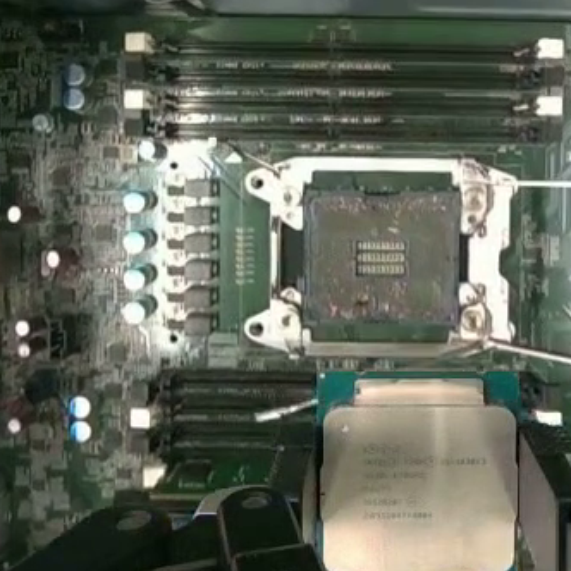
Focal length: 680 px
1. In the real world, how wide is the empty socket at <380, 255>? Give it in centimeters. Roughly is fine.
6 cm
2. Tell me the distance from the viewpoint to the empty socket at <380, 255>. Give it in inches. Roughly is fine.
10 in
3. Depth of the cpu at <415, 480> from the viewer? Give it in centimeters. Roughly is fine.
15 cm
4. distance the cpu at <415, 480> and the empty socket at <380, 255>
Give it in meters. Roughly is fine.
0.12 m
